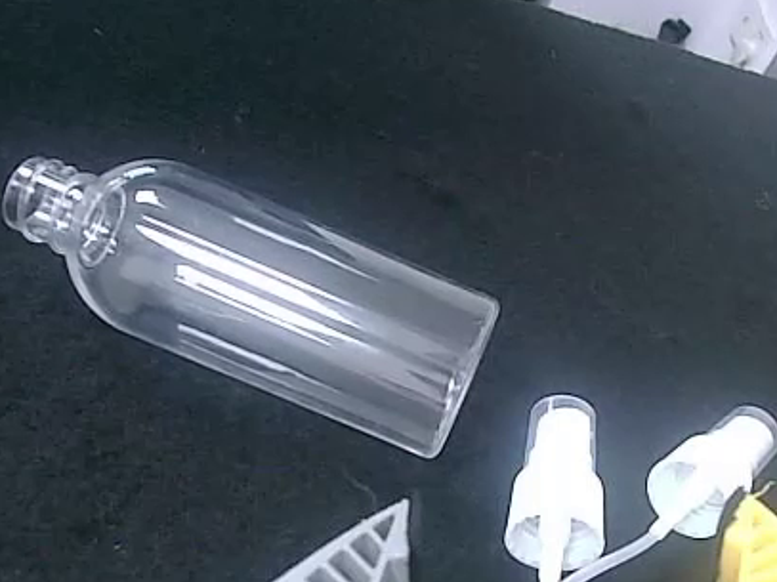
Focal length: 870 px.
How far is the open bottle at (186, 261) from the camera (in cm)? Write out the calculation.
Physical span ≈ 12.2 cm
Edge pixels: (6, 186), (471, 381)
Span in the image = √((471 - 6)² + (381 - 186)²) = 504 px
Depth = focal length · physical span / span in the image = 870 · 12.2 / 504 = 21.1 cm
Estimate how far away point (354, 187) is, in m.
0.288
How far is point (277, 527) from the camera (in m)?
0.203
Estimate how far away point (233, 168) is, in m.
0.275
